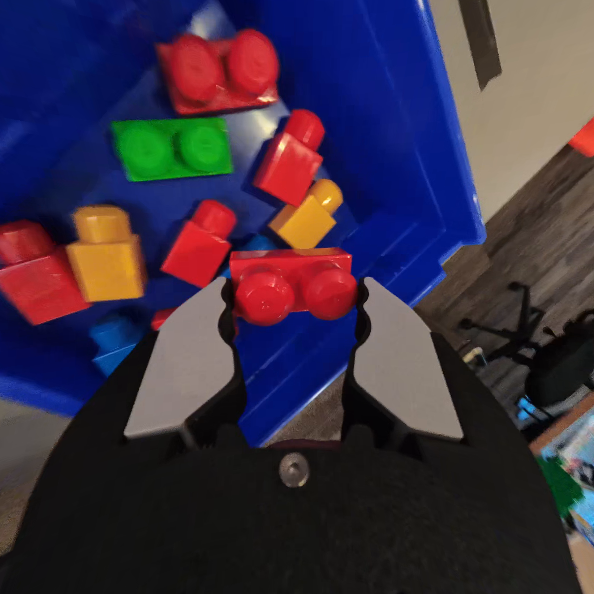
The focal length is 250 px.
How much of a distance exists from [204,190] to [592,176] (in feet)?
7.25

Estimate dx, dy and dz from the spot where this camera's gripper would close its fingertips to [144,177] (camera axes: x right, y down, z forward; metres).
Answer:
(-0.091, -0.063, 0.007)

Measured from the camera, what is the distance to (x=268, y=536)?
0.135ft

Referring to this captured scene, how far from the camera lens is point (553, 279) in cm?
175.1

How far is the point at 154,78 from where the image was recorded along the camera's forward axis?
151 millimetres

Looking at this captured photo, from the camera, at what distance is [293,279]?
128 millimetres

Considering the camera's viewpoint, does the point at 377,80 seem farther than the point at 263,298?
Yes

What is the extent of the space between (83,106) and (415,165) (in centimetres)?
19.0

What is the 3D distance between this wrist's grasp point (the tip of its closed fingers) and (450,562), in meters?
0.12

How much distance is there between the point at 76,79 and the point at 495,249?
1.78 metres

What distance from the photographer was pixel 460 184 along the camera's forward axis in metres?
0.14

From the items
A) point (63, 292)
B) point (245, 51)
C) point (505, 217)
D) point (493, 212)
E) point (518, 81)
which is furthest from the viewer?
point (505, 217)

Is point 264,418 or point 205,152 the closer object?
point 205,152

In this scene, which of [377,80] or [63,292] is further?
[63,292]

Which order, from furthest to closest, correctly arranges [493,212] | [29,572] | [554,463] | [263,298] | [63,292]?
[554,463] → [493,212] → [63,292] → [263,298] → [29,572]

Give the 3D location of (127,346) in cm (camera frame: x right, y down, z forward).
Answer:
(-12.6, 3.7, 18.5)

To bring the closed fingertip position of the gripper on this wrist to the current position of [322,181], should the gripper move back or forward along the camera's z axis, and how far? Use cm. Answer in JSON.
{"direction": "forward", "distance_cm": 4.7}

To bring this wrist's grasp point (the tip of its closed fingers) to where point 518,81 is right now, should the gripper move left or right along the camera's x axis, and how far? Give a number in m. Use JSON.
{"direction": "right", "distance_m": 0.212}

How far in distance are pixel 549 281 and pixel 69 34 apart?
8.110ft

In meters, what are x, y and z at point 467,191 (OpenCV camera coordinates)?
(0.100, -0.062, 0.146)

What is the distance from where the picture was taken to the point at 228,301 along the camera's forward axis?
0.12 meters

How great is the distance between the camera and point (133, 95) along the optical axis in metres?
0.15

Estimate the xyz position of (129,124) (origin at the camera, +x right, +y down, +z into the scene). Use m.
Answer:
(-0.095, -0.099, 0.142)

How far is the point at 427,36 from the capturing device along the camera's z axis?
0.10 m

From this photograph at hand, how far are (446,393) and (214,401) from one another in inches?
2.48

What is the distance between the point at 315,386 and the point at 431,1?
0.30 metres

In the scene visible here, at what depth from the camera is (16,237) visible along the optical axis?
14.0 centimetres
